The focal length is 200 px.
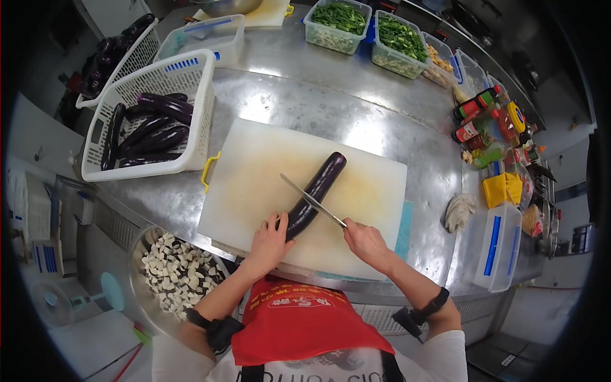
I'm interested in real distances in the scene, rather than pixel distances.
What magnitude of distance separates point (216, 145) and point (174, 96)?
263mm

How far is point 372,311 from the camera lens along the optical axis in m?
1.268

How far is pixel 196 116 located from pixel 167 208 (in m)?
0.319

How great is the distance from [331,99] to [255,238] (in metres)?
0.474

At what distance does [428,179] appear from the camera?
0.572m

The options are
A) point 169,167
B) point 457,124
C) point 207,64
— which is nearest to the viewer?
point 169,167

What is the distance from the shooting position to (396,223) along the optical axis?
50.7 cm

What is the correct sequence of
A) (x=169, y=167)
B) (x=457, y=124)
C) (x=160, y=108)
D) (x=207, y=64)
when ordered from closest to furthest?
(x=169, y=167)
(x=207, y=64)
(x=160, y=108)
(x=457, y=124)

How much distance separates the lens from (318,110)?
0.583m

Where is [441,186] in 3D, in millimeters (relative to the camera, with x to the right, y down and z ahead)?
(489, 23, 574)

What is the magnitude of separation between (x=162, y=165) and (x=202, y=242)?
24.6cm

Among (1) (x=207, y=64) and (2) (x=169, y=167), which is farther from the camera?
(1) (x=207, y=64)

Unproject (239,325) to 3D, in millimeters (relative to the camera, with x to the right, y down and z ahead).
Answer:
(-119, 265, 270)

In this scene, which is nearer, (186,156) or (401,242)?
(186,156)

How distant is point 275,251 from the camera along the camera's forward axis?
1.257ft

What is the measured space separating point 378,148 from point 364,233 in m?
0.308

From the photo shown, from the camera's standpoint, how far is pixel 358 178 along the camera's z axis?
51.4cm

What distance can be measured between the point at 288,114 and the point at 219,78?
0.316m

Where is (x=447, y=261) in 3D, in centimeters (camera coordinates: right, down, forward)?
(51.1, 29.2, 51.5)

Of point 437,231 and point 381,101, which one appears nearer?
point 437,231

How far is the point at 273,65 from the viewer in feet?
2.032

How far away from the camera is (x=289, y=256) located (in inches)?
19.09

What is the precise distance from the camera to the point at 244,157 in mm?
500
